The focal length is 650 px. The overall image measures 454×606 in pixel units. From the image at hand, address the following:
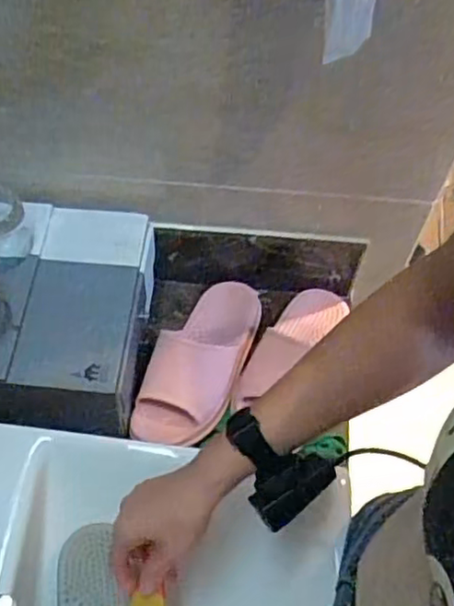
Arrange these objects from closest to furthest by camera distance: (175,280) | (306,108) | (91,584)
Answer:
(91,584) < (306,108) < (175,280)

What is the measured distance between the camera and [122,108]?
72.2 cm

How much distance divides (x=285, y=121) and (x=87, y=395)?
34.7cm

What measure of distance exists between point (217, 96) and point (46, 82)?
0.176m

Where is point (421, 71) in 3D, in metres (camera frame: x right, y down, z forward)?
(0.166, -0.197, 0.622)

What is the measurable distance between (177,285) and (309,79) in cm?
32.9

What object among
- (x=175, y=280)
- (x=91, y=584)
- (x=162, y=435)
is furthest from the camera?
(x=175, y=280)

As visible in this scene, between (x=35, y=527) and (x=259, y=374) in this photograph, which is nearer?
(x=35, y=527)

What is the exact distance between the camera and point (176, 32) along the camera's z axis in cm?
65.3

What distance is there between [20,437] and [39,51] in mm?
382

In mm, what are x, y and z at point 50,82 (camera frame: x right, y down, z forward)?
(-184, -223, 692)

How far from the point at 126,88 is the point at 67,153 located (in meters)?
0.117

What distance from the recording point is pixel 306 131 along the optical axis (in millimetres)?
703

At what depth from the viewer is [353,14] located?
0.501 meters

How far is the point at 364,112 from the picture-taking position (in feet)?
2.174

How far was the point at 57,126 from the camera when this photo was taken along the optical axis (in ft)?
2.408

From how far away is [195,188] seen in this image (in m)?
0.786

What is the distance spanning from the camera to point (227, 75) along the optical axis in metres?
0.680

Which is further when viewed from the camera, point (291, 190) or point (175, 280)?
point (175, 280)

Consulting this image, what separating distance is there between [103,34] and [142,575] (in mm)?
504

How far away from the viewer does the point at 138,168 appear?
2.529 ft

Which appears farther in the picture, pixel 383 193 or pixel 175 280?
pixel 175 280

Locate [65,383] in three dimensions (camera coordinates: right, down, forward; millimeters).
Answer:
(-170, 85, 666)
